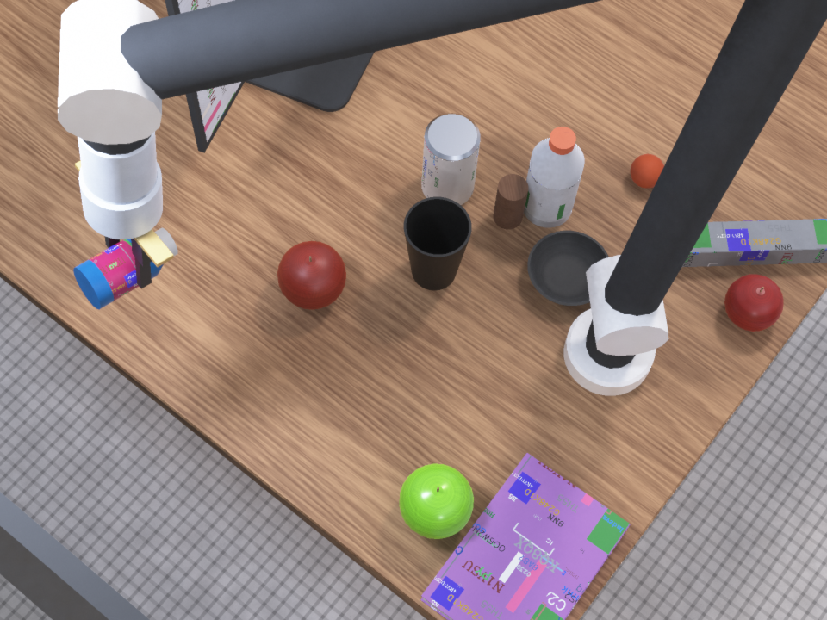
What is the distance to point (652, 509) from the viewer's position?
1.565 meters

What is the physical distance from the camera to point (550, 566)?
4.965 ft

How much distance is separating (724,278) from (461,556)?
48.3cm

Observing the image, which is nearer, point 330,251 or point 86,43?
point 86,43

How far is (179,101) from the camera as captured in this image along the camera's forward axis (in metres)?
1.777

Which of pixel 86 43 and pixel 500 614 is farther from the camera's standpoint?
pixel 500 614

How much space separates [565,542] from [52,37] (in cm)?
93.5

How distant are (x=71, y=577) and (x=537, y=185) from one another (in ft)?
2.530

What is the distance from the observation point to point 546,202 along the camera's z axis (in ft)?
5.440

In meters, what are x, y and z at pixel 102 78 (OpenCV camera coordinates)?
(-0.233, -0.174, 1.037)

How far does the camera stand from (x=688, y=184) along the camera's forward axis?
122.6 centimetres

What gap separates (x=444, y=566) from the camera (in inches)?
59.47

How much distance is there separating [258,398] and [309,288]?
14.2 centimetres

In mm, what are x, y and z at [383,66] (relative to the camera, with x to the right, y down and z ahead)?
(-39, -319, 1808)

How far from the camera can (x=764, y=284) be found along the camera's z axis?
5.311ft

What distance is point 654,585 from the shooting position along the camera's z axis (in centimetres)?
241.8

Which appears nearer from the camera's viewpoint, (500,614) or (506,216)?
(500,614)

